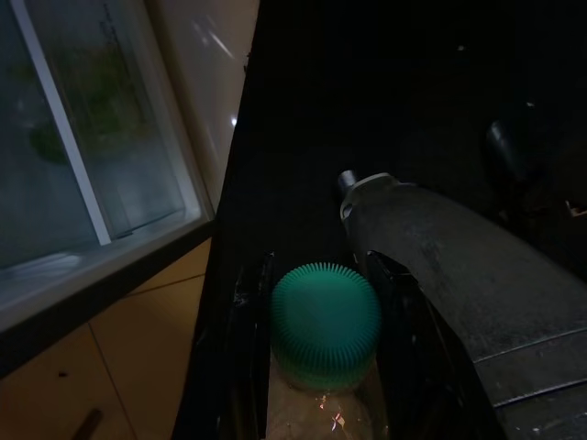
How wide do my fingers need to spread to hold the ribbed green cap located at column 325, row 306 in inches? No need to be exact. 1
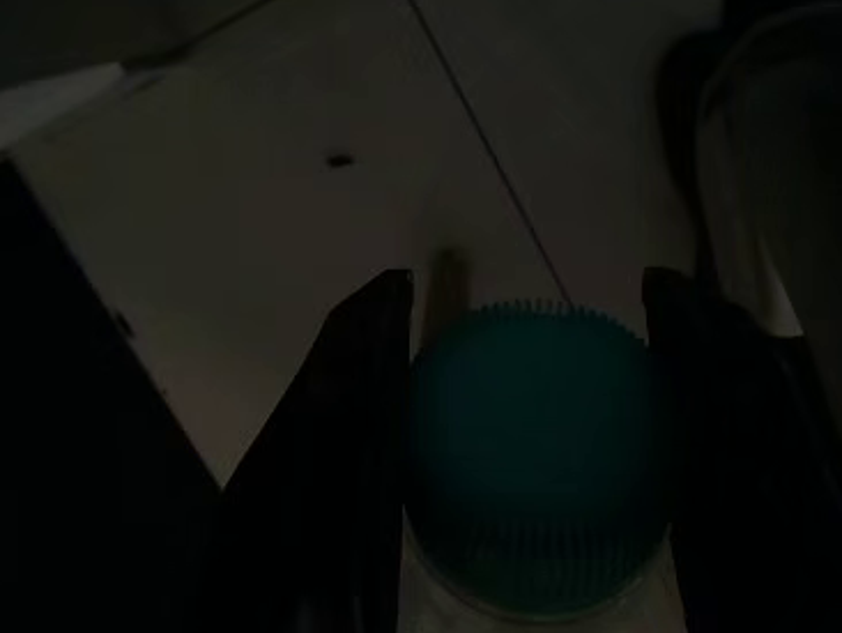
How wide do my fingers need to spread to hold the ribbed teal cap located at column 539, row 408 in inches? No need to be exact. 1
